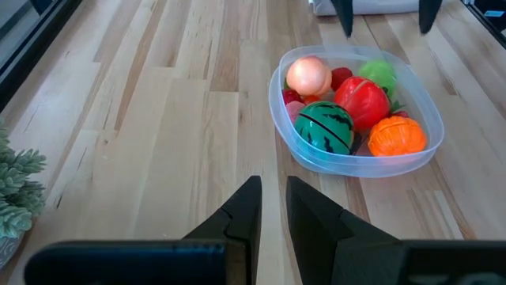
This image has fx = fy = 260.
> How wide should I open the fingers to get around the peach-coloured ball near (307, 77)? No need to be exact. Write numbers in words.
Fifty-two millimetres
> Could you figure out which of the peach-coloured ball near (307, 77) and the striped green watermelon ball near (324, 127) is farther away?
The peach-coloured ball
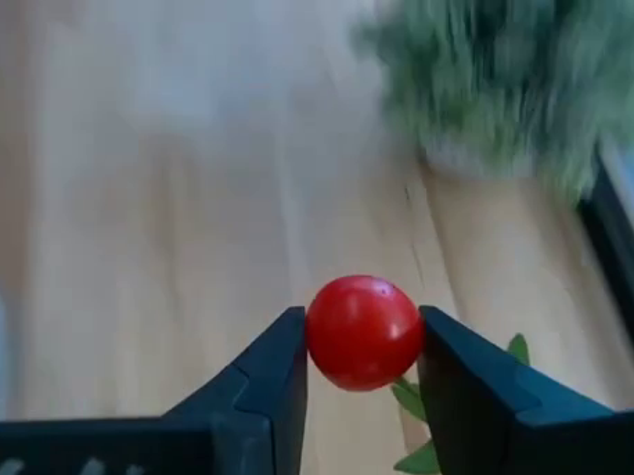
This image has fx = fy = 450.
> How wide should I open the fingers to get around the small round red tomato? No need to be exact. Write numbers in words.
Twenty-five millimetres
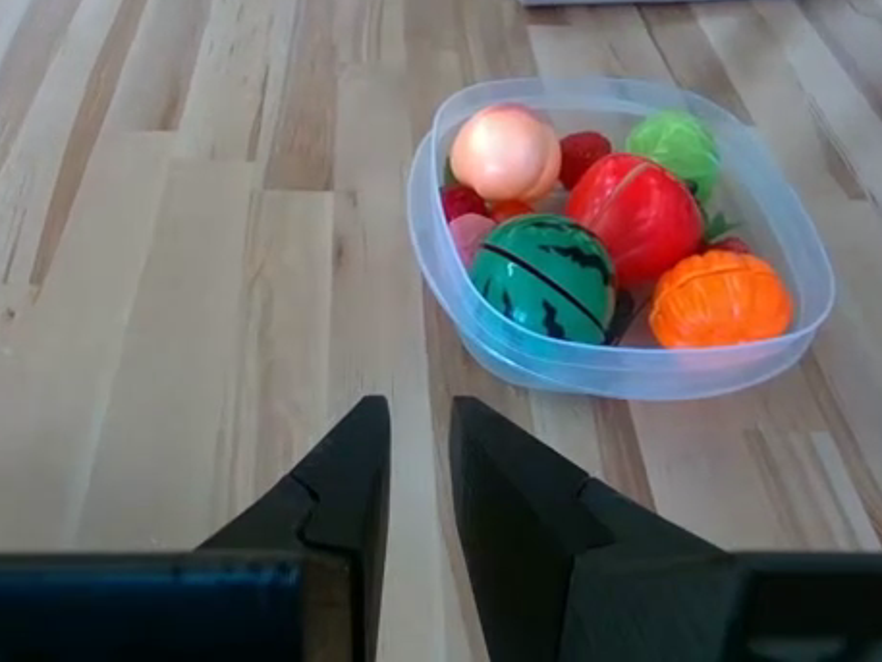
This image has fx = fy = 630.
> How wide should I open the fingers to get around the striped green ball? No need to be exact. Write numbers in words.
Fifty-six millimetres
